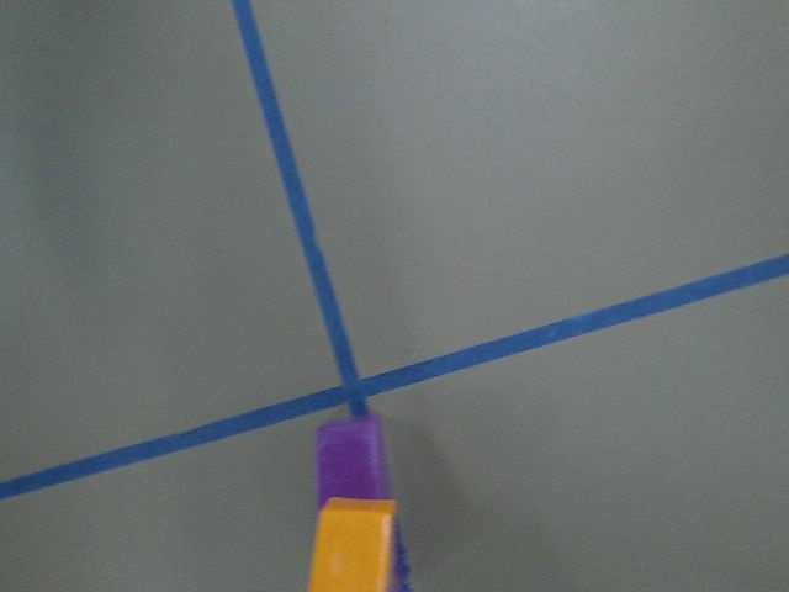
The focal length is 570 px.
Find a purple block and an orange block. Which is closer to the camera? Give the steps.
Purple block: at (351, 456), depth ≈ 27.4 cm
Orange block: at (354, 539), depth ≈ 23.2 cm
Comparison: 23.2 < 27.4
Answer: orange block
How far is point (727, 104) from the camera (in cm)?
28.8
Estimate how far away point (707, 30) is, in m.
0.290
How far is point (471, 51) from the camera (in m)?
0.303
